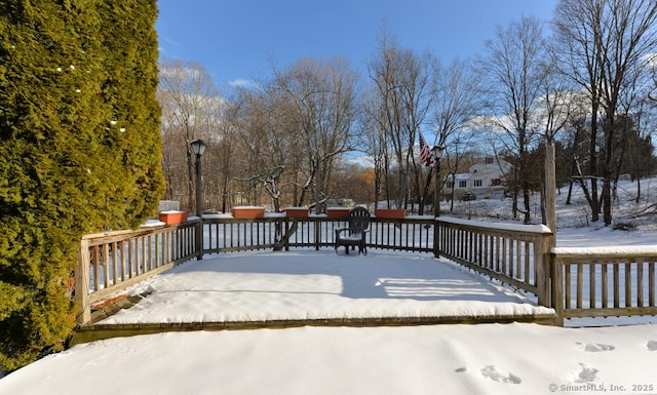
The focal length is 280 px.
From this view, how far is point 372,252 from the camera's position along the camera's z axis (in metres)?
5.69

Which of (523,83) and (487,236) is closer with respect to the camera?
(487,236)

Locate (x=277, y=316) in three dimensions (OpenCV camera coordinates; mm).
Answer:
(-455, 1066, 2525)

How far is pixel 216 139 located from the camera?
1930 centimetres

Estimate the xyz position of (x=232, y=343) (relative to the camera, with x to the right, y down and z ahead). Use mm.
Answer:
(-780, 1185, 2293)

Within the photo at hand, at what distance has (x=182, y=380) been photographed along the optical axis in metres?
1.88

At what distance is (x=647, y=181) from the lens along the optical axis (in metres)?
21.1

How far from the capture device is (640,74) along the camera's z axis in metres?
11.5

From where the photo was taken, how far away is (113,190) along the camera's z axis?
266cm

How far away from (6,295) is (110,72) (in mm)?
2041

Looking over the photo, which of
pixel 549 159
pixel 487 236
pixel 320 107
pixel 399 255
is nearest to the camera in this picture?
pixel 549 159

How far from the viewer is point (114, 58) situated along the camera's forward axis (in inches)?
109

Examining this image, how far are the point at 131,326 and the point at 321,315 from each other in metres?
1.65

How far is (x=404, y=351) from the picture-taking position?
2.16 m

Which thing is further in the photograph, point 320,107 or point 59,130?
point 320,107

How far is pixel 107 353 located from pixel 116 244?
3.78 feet

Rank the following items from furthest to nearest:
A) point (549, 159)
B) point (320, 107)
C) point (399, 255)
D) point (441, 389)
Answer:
point (320, 107) > point (399, 255) > point (549, 159) > point (441, 389)

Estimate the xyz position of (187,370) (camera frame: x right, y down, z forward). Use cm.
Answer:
(-99, 121, 197)

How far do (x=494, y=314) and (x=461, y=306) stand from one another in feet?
0.91

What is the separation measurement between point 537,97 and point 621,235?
26.4 feet

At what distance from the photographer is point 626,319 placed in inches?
111

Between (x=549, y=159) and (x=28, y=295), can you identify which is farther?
(x=549, y=159)

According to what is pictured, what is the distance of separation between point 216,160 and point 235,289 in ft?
59.4
